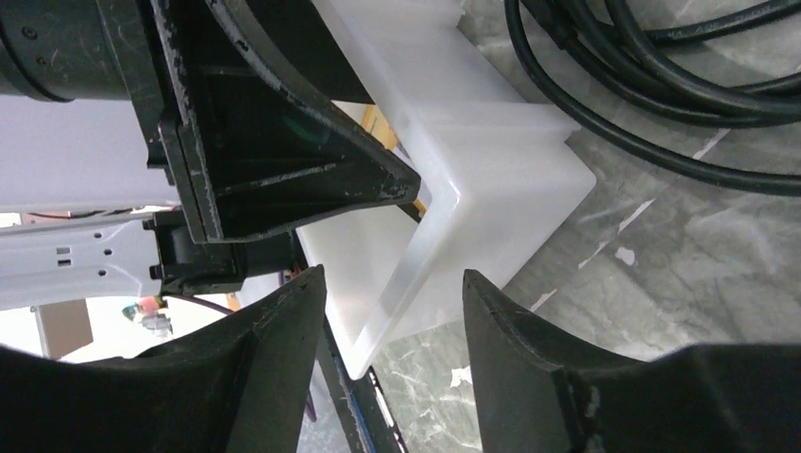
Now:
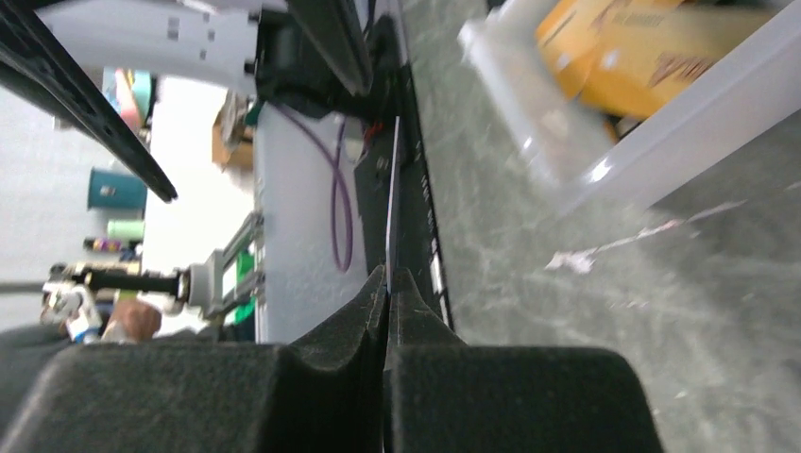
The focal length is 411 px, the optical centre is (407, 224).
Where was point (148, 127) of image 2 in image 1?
[165, 306]
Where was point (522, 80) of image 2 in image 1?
[336, 232]
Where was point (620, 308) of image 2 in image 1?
hidden
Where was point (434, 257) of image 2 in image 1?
[377, 390]
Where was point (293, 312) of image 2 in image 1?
out of view
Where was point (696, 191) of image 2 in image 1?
[520, 286]
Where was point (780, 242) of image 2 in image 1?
[596, 327]
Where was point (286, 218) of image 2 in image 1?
hidden
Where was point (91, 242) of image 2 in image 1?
hidden
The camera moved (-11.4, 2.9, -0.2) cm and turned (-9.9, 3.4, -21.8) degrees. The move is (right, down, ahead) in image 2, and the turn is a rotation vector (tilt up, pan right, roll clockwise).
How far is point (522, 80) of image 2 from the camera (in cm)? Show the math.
Same point in image 1: (336, 232)
Lens distortion: small
With the camera's turn undone = (336, 232) rotated by (9.9, -3.4, 21.8) degrees = (325, 129)
Shift in x = 325 - 522 = -197 px
Pixels from centre = 325 - 407 = -82 px
Depth = (focal length × move right - pixels from centre × move ahead) / shift = (411 × (-11.4) - (-82) × (-0.2)) / (-197) = (-4685.4 - 16.4) / (-197) = -4701.8 / (-197) = 23.9 cm
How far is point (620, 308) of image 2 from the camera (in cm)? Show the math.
Same point in image 1: hidden, so can't triangulate
Depth by eye ≈ 23.6 cm
